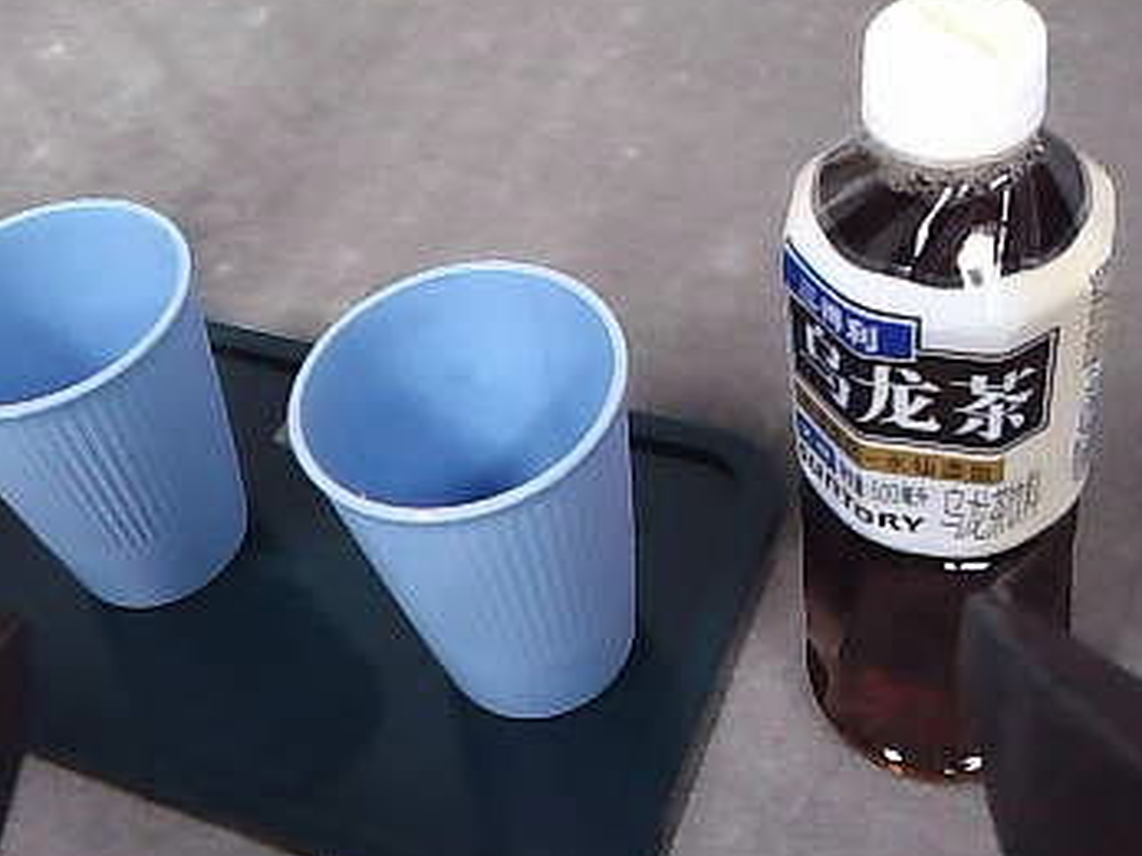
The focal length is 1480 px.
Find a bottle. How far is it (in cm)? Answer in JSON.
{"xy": [949, 238], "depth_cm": 26.3}
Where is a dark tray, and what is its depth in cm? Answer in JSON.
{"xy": [278, 706], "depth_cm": 42.0}
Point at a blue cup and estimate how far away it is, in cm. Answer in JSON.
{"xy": [51, 344], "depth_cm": 44.3}
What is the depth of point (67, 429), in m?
0.383
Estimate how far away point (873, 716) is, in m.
0.368
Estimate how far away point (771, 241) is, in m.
0.522
